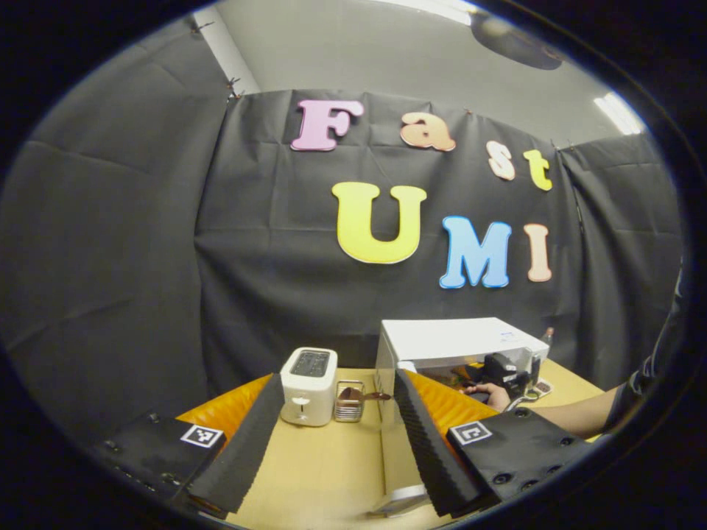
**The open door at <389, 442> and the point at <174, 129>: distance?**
I get 115.0 cm.

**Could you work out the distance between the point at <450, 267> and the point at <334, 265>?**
Estimated: 46.1 cm.

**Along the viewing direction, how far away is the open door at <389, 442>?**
I'd estimate 36.8 cm.

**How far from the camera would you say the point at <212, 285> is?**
That's 72.6 cm.

